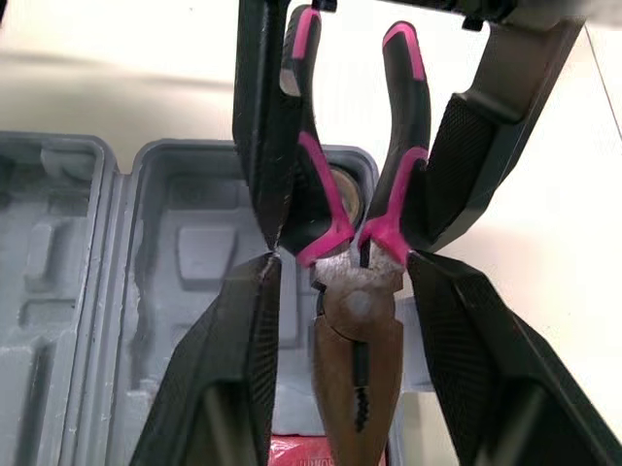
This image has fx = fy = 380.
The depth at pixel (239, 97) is 8.2cm.
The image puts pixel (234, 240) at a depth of 18.6cm.
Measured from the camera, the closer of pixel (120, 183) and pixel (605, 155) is pixel (120, 183).
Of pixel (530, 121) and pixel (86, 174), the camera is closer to pixel (530, 121).
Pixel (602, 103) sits 26.8cm from the camera.
